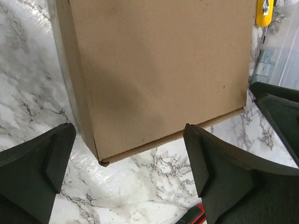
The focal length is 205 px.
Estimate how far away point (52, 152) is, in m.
0.112
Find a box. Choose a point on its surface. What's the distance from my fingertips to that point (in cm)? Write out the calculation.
Where the fingertips would meet: pixel (128, 128), depth ~ 14.9 cm
Box: pixel (157, 53), depth ~ 16.5 cm
Ahead = object depth - fingertip depth = 16.5 - 14.9 = 1.6 cm
Right of the fingertips ~ 2.2 cm
Down from the fingertips ~ -5.9 cm
Straight-line distance = sqrt(ahead**2 + right**2 + down**2) = sqrt(1.6**2 + 2.2**2 + (-5.9)**2) = 6.5 cm
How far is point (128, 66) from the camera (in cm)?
15.7
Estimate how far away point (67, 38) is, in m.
0.154
